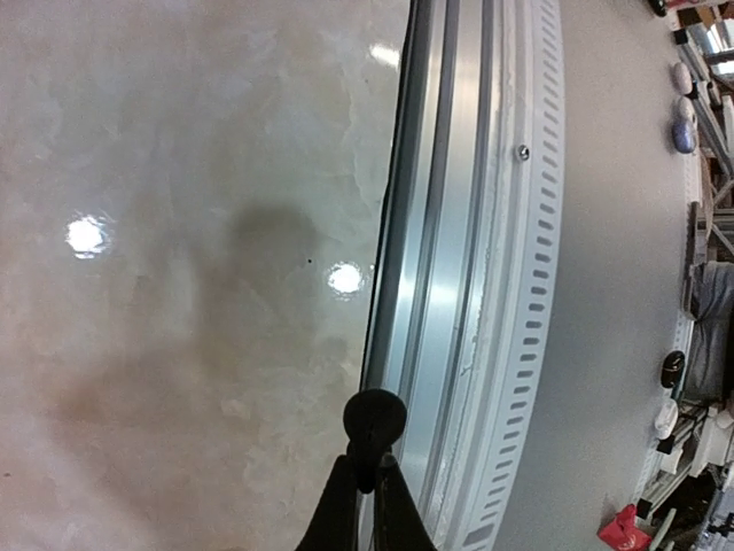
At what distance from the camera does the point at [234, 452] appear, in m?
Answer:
0.154 metres.
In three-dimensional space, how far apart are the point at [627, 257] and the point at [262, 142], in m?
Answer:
0.330 metres.
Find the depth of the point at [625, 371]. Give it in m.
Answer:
0.324 metres.
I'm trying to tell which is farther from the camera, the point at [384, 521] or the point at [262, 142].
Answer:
The point at [262, 142].
